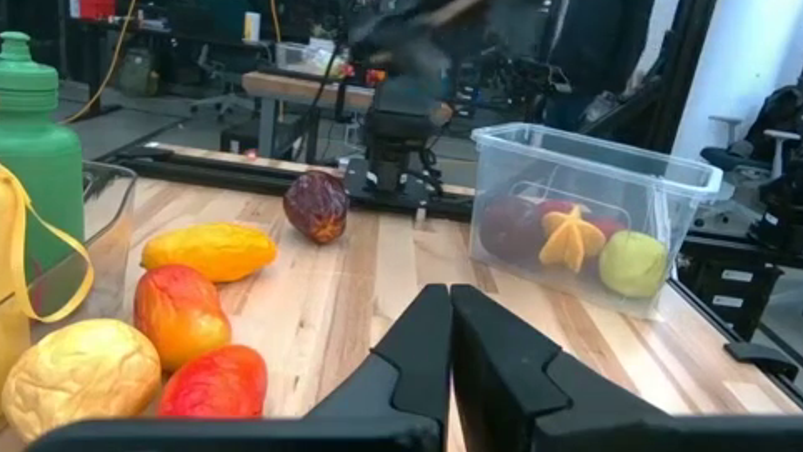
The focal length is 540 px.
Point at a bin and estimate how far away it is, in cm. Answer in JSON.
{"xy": [632, 190], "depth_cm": 52.5}
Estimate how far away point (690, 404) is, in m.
0.432
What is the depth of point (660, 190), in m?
0.511
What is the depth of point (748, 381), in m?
0.480
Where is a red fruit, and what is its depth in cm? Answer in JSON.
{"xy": [214, 391], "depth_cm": 28.5}
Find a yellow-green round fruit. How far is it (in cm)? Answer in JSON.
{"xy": [632, 261], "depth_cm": 55.0}
